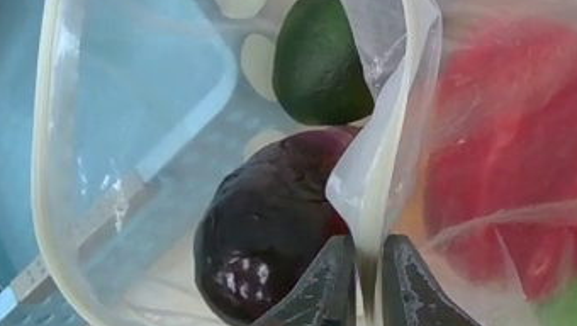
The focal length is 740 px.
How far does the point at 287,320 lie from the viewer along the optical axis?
0.327 feet

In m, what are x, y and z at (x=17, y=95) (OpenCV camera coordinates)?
(-0.167, -0.042, 0.486)

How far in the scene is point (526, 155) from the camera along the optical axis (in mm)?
212

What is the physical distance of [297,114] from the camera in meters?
0.299

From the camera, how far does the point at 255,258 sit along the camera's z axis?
0.592 feet

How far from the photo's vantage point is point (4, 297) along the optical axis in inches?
13.47

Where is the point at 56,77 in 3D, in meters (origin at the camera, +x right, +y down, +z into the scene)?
(-0.070, -0.027, 0.237)

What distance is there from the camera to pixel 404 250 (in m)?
0.131

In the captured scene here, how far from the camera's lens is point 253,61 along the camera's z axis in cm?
31.4

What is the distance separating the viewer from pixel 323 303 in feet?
0.346

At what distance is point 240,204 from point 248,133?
14.1cm

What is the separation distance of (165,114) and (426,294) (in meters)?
0.237

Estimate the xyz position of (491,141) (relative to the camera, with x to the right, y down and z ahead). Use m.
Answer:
(0.059, -0.006, 0.206)

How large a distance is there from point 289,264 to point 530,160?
8.4 centimetres

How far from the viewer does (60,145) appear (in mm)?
241
